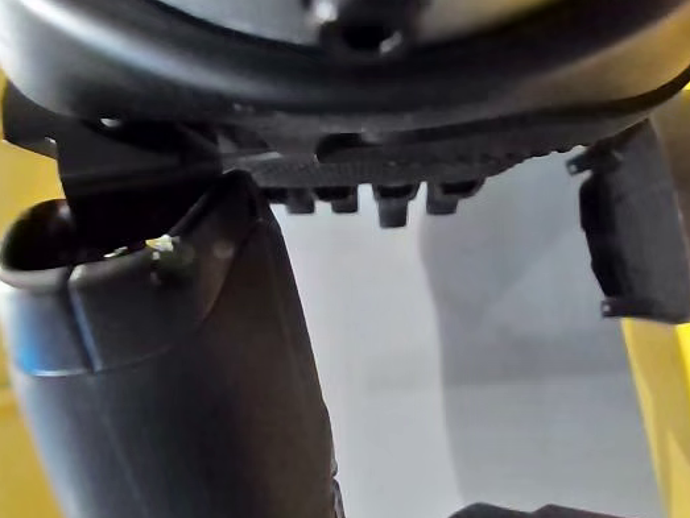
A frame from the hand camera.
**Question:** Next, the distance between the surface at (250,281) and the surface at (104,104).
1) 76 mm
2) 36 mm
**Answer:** 2)

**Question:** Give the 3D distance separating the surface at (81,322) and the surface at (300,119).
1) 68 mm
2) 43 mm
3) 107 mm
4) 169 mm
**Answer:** 2)

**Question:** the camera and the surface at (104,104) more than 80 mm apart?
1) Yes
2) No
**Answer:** 2)

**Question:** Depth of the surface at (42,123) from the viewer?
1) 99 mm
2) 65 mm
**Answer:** 2)

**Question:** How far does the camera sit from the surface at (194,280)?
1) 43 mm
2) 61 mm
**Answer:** 2)

